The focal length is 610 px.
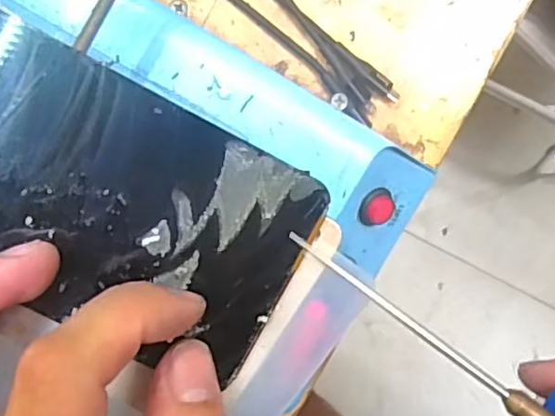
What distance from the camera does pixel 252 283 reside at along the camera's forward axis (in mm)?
183

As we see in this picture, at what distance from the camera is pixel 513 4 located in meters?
0.299

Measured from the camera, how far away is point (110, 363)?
0.150 meters

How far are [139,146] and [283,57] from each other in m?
0.147

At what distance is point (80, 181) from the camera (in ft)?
0.574

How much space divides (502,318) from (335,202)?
0.962 m

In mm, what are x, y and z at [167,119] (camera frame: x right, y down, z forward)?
(-31, -25, 172)

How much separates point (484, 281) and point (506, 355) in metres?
0.147

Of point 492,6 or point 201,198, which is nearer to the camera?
point 201,198

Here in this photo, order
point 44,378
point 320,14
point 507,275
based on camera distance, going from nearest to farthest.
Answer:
point 44,378, point 320,14, point 507,275

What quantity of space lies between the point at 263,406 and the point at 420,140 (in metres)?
0.172

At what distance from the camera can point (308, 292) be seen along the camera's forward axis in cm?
18.7

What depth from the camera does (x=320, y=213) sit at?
0.589ft

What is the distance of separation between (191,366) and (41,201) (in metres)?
0.063

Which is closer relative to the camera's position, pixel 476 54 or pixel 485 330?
pixel 476 54

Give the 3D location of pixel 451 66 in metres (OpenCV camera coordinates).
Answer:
(0.089, -0.072, 0.305)

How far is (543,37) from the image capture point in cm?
58.1

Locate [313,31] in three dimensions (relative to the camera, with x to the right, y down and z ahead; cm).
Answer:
(1.8, -8.7, 29.6)

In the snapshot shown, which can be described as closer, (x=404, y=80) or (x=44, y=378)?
(x=44, y=378)

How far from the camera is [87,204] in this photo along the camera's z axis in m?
0.177

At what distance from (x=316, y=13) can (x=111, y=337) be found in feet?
0.662

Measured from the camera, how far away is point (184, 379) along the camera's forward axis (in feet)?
0.576

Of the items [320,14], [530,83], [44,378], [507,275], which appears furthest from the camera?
[507,275]
